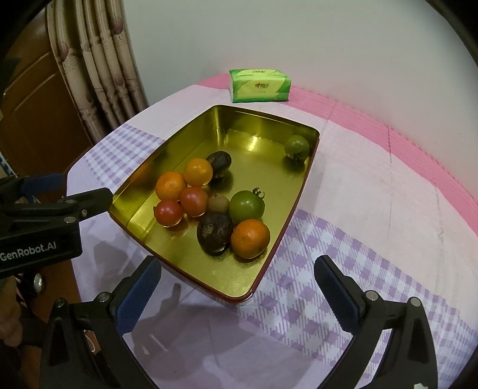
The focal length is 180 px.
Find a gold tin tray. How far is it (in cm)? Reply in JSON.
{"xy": [254, 137], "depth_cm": 28.8}
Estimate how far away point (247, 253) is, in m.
0.159
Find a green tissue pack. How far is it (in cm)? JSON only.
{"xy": [249, 85], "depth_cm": 34.2}
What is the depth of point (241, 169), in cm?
24.8
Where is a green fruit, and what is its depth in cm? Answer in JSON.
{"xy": [246, 204], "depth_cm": 18.1}
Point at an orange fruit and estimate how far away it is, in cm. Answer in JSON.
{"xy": [251, 235], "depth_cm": 15.6}
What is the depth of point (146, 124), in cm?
34.7
